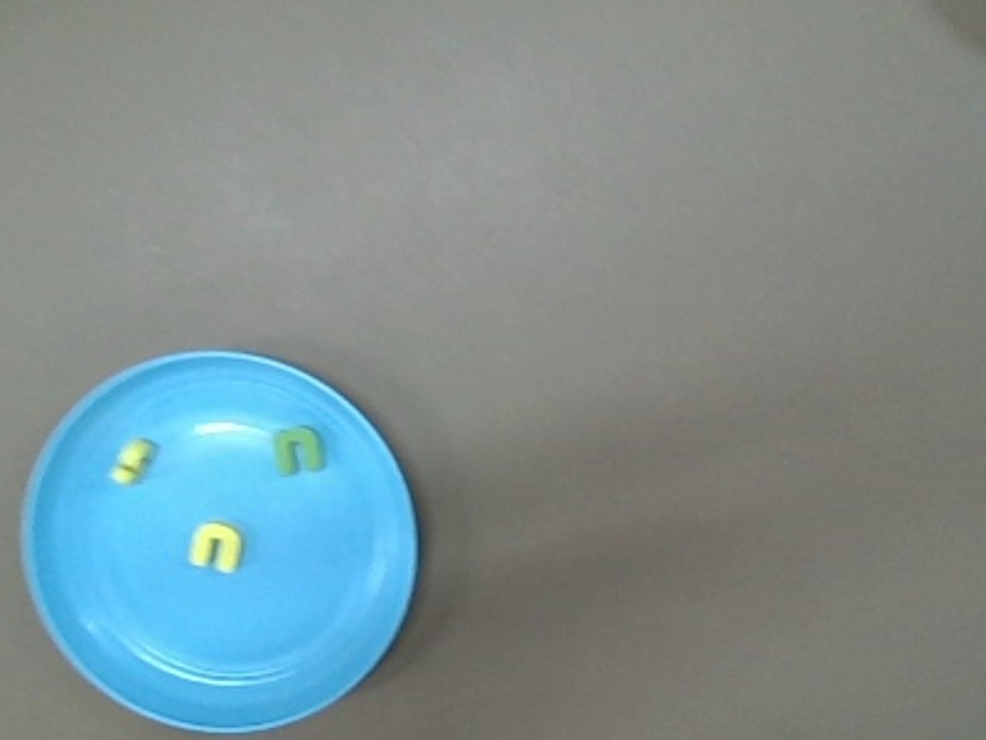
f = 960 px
Q1. Would the blue plate go between two walls 140 millimetres apart? Write 1 for yes and 0 for no.
A1. 0

